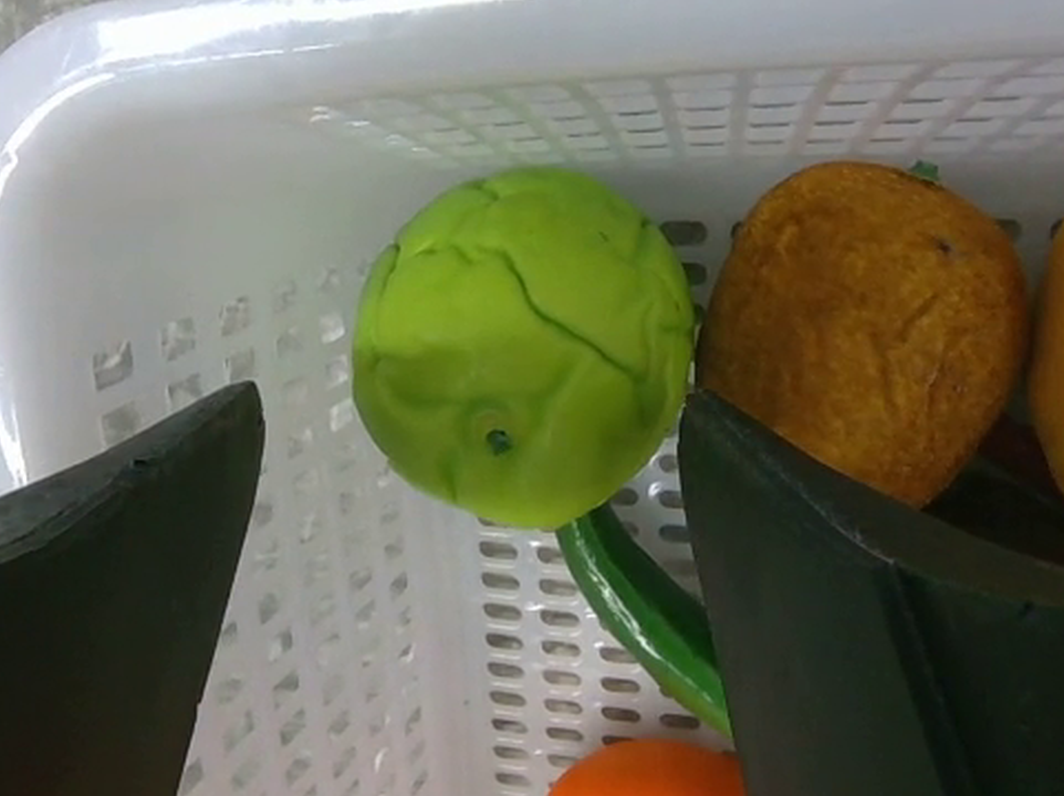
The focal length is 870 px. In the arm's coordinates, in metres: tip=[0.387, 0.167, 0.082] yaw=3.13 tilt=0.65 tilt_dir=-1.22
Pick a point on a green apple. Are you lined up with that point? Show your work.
Green apple: pixel (525, 326)
Spot straight below the gripper: (463, 408)
Error right in the image ≈ 0.011 m
Error up in the image ≈ 0.016 m
Image right, in the arm's axes = (cos(yaw), sin(yaw)) = (cos(3.13), sin(3.13)) = (-1.000, 0.012)
Image up, in the arm's axes = (-sin(yaw), cos(yaw)) = (-0.012, -1.000)
Move = error right · image right + error up · image up = 0.011 · (-1.000, 0.012) + 0.016 · (-0.012, -1.000) = (-0.011, -0.016) m
New position = tip + move = (0.387, 0.167) + (-0.011, -0.016) = (0.376, 0.151) m
Length of the move = √((-0.011)² + (-0.016)²) = 0.019 m
Lined up (within 0.02 m)? 0.019 < 0.02, so yes
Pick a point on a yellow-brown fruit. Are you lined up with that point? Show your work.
Yellow-brown fruit: pixel (868, 306)
Spot straight below the gripper: (463, 408)
Error right in the image ≈ 0.066 m
Error up in the image ≈ 0.018 m
Image right, in the arm's axes = (cos(yaw), sin(yaw)) = (cos(3.13), sin(3.13)) = (-1.000, 0.012)
Image up, in the arm's axes = (-sin(yaw), cos(yaw)) = (-0.012, -1.000)
Move = error right · image right + error up · image up = 0.066 · (-1.000, 0.012) + 0.018 · (-0.012, -1.000) = (-0.066, -0.017) m
New position = tip + move = (0.387, 0.167) + (-0.066, -0.017) = (0.321, 0.150) m
Length of the move = √((-0.066)² + (-0.017)²) = 0.068 m
Lined up (within 0.02 m)? 0.068 ≥ 0.02, so no
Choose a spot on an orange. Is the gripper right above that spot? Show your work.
Orange: pixel (642, 786)
Spot straight below the gripper: (463, 408)
Error right in the image ≈ 0.031 m
Error up in the image ≈ -0.108 m
Image right, in the arm's axes = (cos(yaw), sin(yaw)) = (cos(3.13), sin(3.13)) = (-1.000, 0.012)
Image up, in the arm's axes = (-sin(yaw), cos(yaw)) = (-0.012, -1.000)
Move = error right · image right + error up · image up = 0.031 · (-1.000, 0.012) + (-0.108) · (-0.012, -1.000) = (-0.030, 0.108) m
New position = tip + move = (0.387, 0.167) + (-0.030, 0.108) = (0.357, 0.275) m
Length of the move = √((-0.030)² + 0.108²) = 0.112 m
Lined up (within 0.02 m)? 0.112 ≥ 0.02, so no
